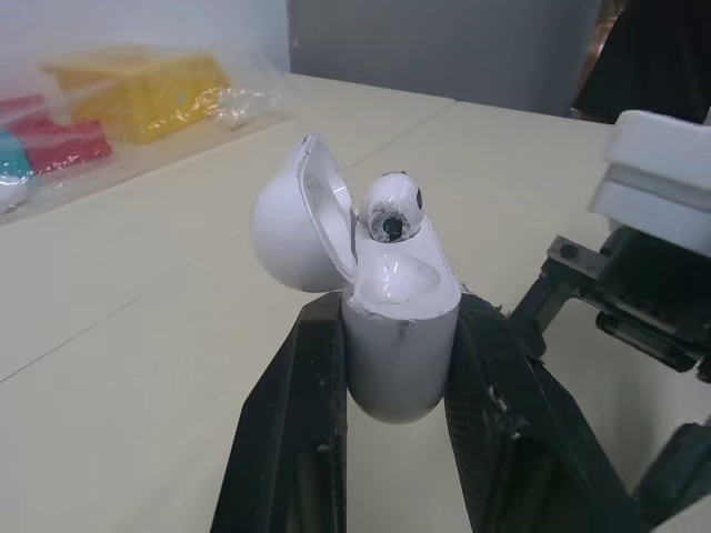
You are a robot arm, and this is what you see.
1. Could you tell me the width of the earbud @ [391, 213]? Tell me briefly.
Probably around 0.5 inches.
